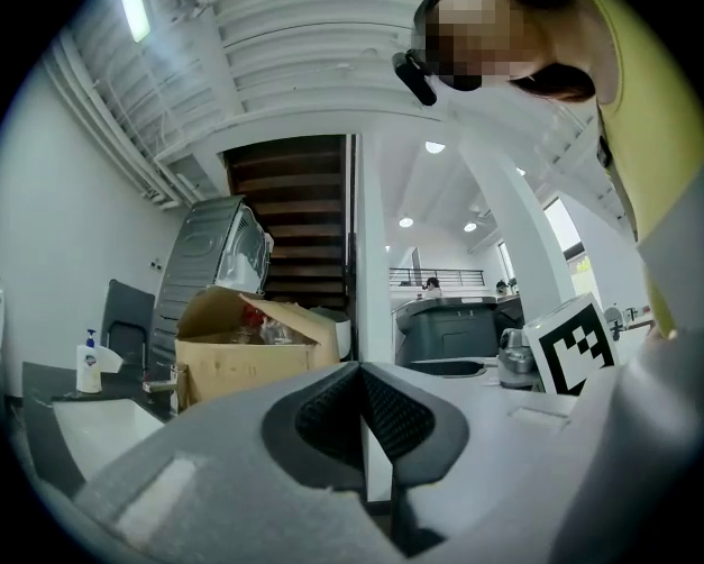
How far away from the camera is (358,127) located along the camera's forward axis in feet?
3.477

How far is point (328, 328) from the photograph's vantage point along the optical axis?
0.660 m

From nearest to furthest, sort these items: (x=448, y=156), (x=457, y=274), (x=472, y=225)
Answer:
1. (x=448, y=156)
2. (x=472, y=225)
3. (x=457, y=274)

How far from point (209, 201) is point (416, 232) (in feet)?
22.569

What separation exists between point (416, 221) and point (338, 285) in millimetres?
4892

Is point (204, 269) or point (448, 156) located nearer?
point (204, 269)

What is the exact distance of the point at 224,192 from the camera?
5.233 ft

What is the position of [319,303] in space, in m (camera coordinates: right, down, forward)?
(-0.483, 0.325, 2.478)

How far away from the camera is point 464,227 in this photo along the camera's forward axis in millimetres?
5907

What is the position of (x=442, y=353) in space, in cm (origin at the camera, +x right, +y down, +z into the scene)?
(41.6, 32.9, 68.7)

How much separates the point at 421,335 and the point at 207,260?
122.9 cm

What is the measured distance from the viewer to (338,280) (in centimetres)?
230.5

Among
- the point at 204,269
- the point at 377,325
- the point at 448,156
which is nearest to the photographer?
the point at 377,325

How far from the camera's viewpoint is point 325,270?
216.8 cm

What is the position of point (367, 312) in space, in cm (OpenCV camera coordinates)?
(6.4, 12.7, 68.6)

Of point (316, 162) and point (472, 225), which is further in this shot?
point (472, 225)

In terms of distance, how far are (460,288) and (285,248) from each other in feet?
23.160

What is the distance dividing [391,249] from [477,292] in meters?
4.250

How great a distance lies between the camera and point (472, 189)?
422.5 cm

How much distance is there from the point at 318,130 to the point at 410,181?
4.101 metres

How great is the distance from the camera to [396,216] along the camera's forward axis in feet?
18.563

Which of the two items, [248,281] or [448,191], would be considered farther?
[448,191]

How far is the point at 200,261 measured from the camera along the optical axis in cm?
79.7
